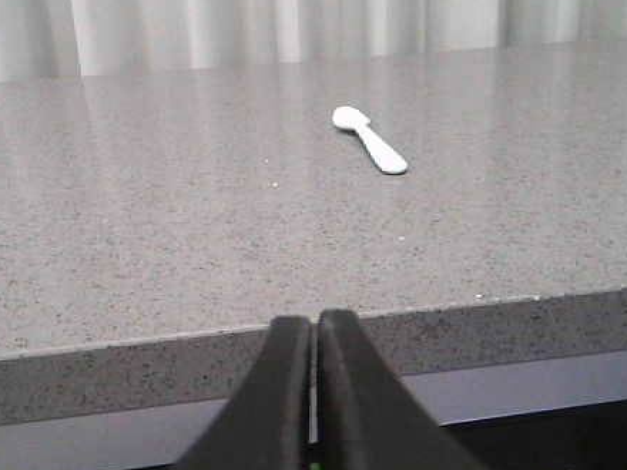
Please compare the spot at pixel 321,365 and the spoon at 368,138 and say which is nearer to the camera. the spot at pixel 321,365
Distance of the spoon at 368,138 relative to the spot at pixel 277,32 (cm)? approx. 41.5 centimetres
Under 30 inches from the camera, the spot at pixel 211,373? yes
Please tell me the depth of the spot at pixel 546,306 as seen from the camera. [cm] approx. 37.8 centimetres
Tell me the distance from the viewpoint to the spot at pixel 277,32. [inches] approx. 37.4 inches
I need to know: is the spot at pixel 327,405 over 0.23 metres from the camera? no
